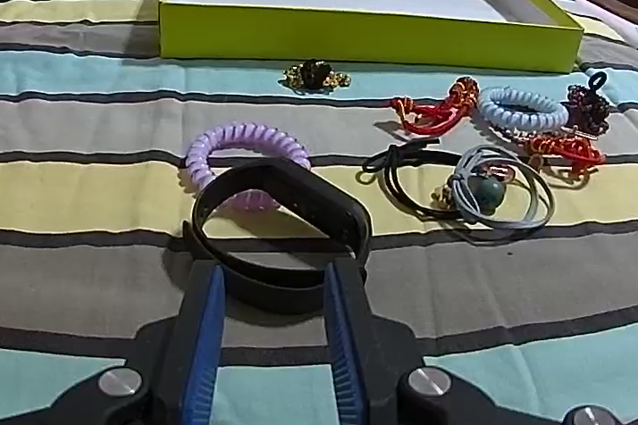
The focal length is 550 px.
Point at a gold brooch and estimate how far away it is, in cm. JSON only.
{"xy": [315, 77], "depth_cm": 29.8}
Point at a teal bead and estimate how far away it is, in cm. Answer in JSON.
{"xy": [485, 195], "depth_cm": 22.1}
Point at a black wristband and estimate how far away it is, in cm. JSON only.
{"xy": [280, 236], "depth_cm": 20.7}
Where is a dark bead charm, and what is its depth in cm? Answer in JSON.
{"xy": [588, 102], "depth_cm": 28.0}
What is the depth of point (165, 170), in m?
0.236
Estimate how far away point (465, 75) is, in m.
0.327
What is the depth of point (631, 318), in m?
0.170
